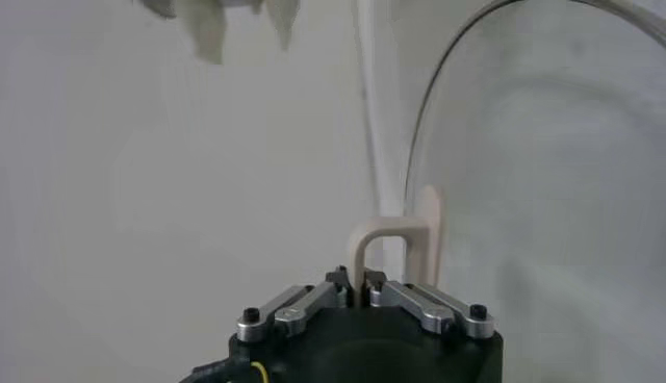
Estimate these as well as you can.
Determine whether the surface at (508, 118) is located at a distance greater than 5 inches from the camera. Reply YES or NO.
YES
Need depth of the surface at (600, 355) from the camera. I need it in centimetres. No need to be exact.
17 centimetres
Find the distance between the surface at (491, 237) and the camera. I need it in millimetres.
248 millimetres
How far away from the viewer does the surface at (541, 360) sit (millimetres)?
212 millimetres
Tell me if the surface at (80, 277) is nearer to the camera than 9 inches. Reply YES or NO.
NO
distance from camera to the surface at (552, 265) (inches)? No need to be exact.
8 inches
